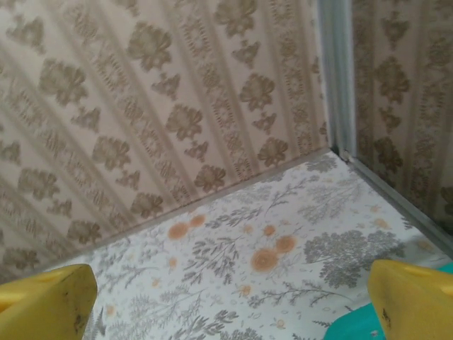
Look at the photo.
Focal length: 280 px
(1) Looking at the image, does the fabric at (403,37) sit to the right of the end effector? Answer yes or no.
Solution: Yes.
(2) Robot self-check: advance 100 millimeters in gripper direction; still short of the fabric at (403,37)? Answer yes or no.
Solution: Yes.
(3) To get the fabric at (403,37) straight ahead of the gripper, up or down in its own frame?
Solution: Up.
